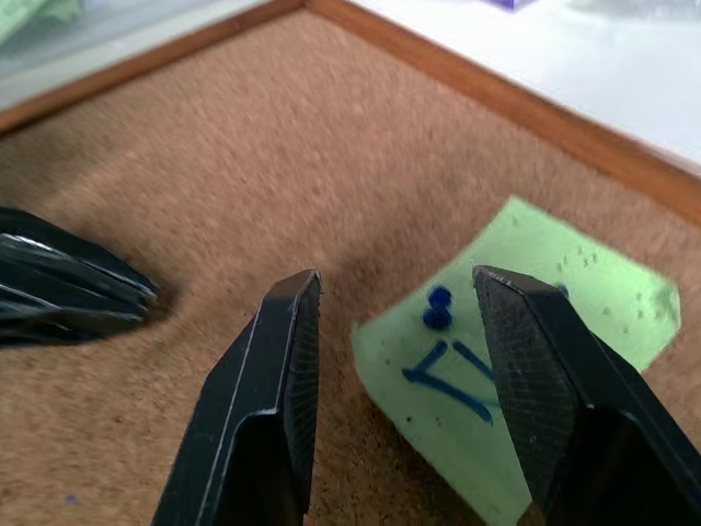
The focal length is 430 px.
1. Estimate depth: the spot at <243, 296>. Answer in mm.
124mm
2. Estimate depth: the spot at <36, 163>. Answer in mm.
165mm
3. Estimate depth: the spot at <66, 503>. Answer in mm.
94mm
